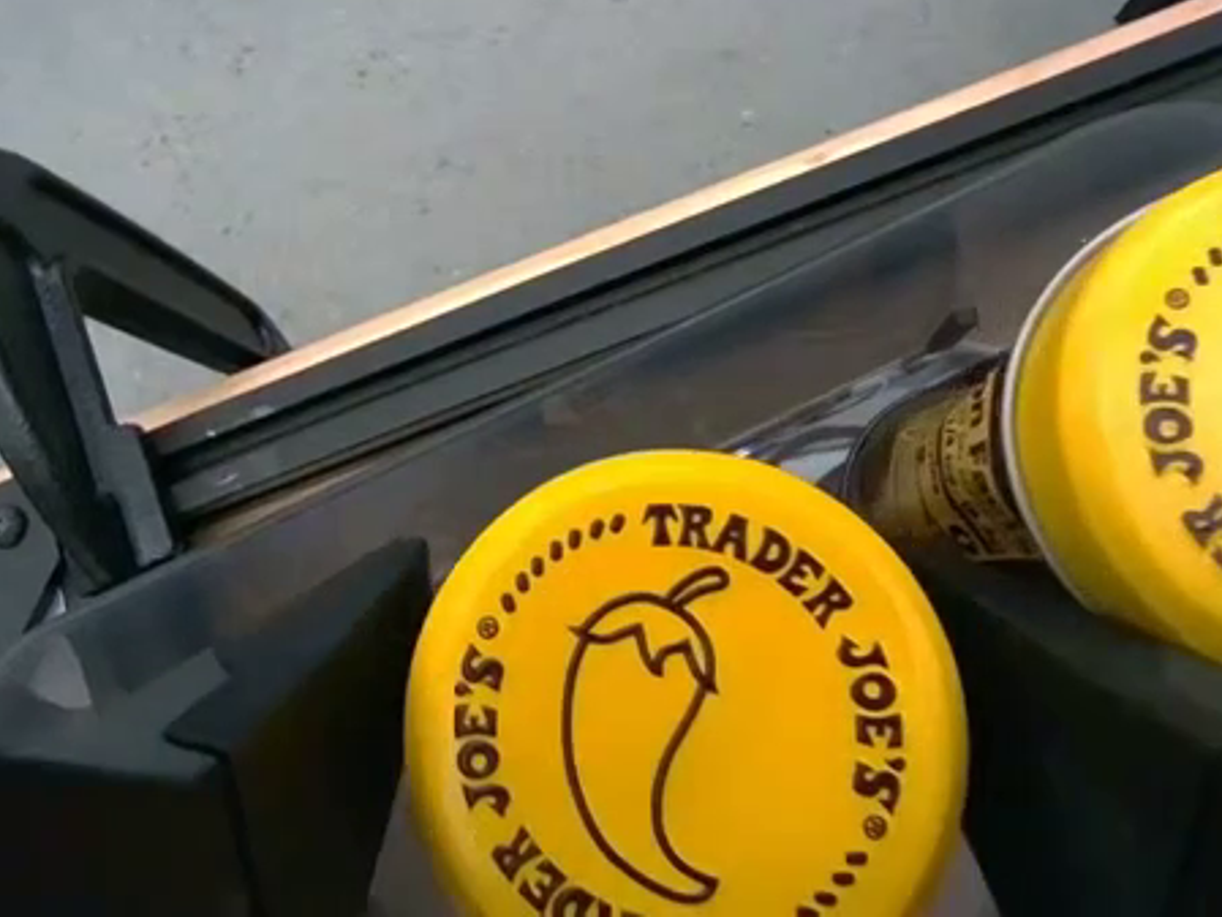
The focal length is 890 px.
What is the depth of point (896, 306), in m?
0.175
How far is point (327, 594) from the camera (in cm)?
8.7
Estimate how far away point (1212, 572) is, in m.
0.070
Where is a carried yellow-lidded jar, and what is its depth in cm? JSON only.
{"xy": [687, 749], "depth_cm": 7.2}
